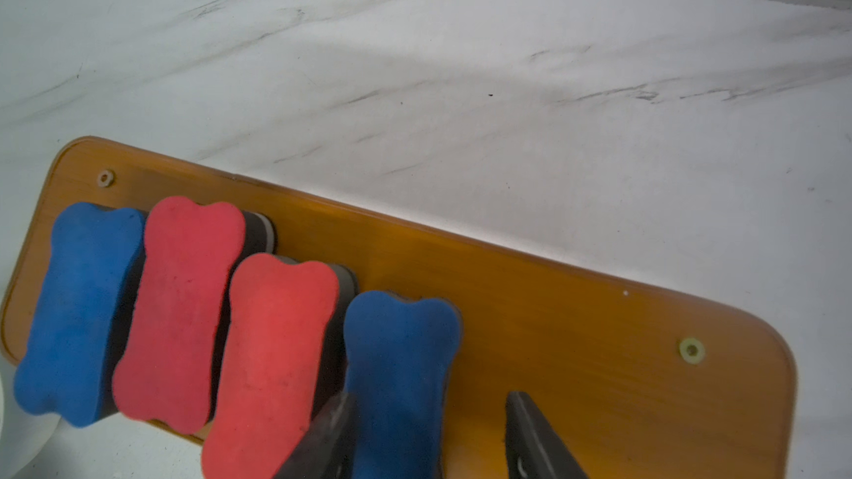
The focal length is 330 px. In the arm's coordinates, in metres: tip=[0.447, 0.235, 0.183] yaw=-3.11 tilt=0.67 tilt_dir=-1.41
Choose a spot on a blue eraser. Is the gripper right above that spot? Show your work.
Blue eraser: at (400, 351)
Spot straight below the gripper: (433, 411)
Offset right in the picture: about -0.011 m
Offset up in the picture: about 0.015 m
Picture right, in the arm's axes = (cos(yaw), sin(yaw)) = (cos(-3.11), sin(-3.11)) = (-1.000, -0.032)
Picture up, in the arm's axes = (-sin(yaw), cos(yaw)) = (0.032, -1.000)
Move = offset right * picture right + offset up * picture up = -0.011 * (-1.000, -0.032) + 0.015 * (0.032, -1.000) = (0.011, -0.015) m
New position = tip + move = (0.447, 0.235) + (0.011, -0.015) = (0.458, 0.220) m
Length of the move = sqrt(0.011^2 + (-0.015)^2) = 0.019 m
Lined up (within 0.02 m)? 0.019 < 0.02, so yes
